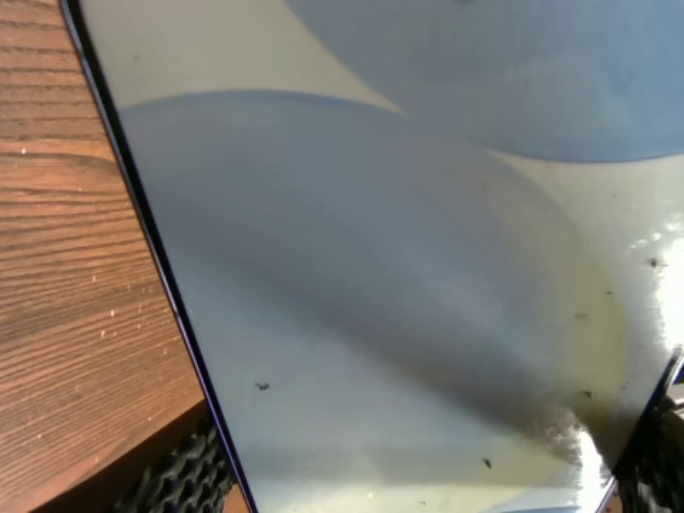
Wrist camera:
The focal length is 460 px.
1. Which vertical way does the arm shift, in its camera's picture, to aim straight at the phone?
up
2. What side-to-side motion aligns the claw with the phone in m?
right: 0.007
